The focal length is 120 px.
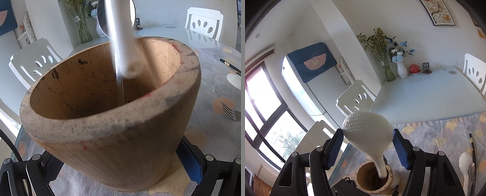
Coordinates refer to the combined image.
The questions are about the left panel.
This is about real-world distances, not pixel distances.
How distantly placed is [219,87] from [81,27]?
890mm

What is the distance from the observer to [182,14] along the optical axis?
807mm

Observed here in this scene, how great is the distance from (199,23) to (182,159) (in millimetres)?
931

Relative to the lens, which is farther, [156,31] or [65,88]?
[156,31]

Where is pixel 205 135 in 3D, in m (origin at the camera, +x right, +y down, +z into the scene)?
(0.118, 0.053, 0.132)

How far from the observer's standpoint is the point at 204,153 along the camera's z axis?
0.114 meters

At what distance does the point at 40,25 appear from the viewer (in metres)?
0.585

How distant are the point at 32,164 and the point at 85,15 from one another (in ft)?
3.111

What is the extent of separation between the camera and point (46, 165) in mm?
65

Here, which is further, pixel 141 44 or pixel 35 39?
pixel 35 39

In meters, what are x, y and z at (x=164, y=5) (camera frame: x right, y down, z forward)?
(0.374, -0.789, 0.762)

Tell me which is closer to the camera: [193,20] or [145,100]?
[145,100]

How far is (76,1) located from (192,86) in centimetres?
95.0

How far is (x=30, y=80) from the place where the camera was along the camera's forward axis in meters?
0.402

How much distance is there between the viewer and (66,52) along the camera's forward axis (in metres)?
0.746

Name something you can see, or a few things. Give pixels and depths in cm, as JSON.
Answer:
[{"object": "patterned tablecloth", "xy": [221, 143], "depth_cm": 11.4}]

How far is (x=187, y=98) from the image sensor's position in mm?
40

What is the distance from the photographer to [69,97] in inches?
4.19
